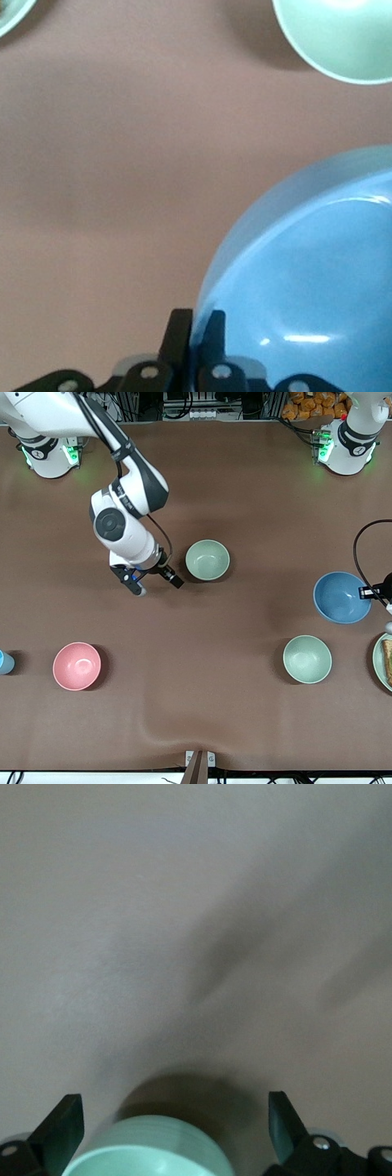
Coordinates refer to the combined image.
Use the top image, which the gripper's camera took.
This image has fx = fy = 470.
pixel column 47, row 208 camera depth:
39.1 centimeters
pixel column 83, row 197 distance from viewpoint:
38.8 centimeters
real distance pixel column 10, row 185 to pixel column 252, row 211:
29.1 centimeters
